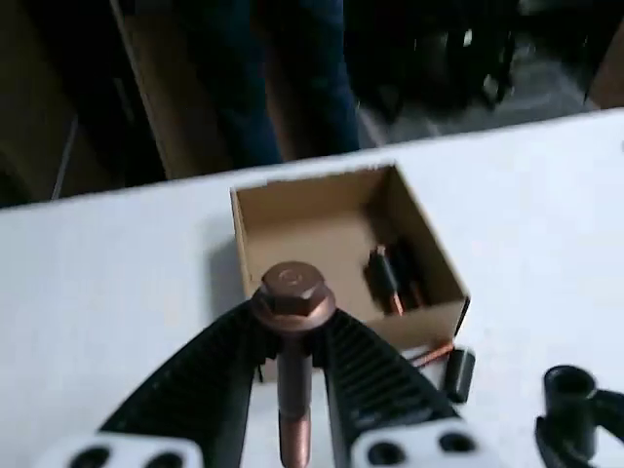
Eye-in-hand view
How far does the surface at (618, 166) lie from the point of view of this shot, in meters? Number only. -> 0.48
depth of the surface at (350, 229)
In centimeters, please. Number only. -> 43
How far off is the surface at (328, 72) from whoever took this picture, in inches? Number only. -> 46
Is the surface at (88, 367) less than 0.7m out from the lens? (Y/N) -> Y
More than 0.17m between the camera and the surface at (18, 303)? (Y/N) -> Y
